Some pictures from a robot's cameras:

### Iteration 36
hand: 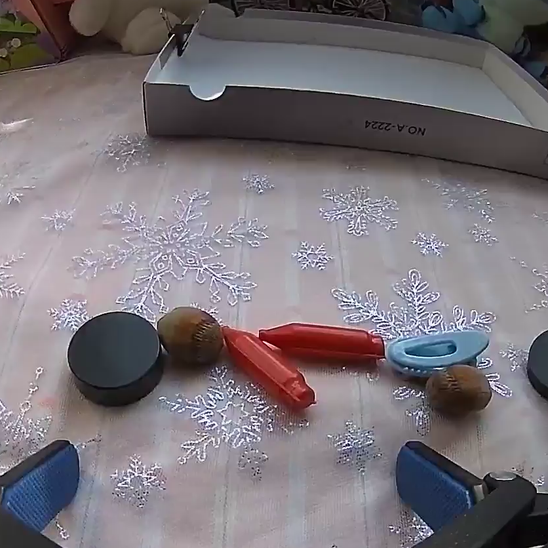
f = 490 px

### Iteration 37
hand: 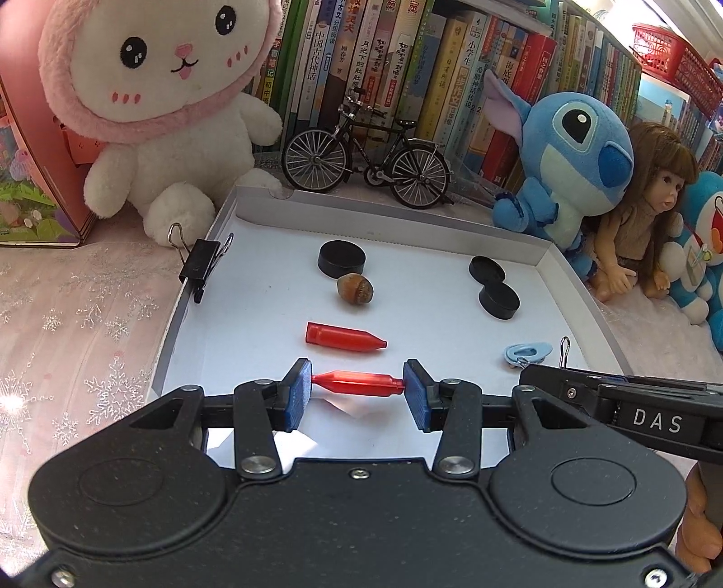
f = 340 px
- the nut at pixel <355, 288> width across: 1in
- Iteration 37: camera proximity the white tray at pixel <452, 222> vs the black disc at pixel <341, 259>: The black disc
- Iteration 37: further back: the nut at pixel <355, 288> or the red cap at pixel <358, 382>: The nut
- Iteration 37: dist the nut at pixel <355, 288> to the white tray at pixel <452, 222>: 5in
